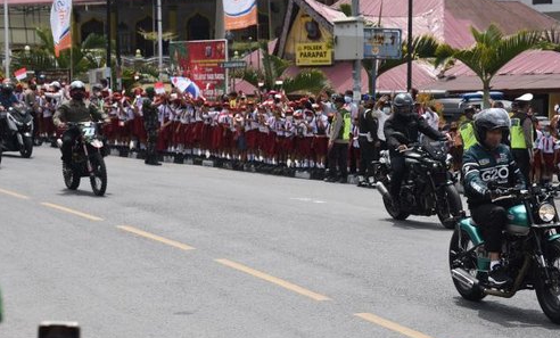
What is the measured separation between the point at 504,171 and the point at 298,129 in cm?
1561

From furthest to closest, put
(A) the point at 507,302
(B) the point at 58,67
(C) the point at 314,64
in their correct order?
(B) the point at 58,67, (C) the point at 314,64, (A) the point at 507,302

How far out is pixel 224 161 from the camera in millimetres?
28024

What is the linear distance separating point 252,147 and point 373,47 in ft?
12.0

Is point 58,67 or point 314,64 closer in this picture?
point 314,64

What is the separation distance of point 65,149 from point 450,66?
22.6 m

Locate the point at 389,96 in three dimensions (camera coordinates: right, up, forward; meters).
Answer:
(2.34, 1.55, 25.25)

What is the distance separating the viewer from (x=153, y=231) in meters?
14.3

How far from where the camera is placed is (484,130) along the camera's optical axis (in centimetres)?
980

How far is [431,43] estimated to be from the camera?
116ft

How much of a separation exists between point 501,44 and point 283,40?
15.5 m

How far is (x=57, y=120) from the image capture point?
60.7 ft

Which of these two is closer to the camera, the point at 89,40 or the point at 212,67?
the point at 212,67

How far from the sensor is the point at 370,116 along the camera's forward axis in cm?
2252

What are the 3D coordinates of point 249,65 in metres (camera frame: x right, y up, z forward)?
(-1.10, 3.79, 43.38)

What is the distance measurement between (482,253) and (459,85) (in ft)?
100

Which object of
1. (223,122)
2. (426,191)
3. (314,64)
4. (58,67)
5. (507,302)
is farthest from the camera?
(58,67)

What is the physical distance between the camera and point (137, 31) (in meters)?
67.2

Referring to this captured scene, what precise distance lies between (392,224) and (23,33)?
59.0 metres

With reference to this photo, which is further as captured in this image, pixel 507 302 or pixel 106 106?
pixel 106 106

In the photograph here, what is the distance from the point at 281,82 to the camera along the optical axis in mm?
36938

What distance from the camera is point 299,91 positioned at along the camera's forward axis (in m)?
36.8

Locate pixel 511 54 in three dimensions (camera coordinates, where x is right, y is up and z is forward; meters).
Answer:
(5.94, 2.95, 30.27)
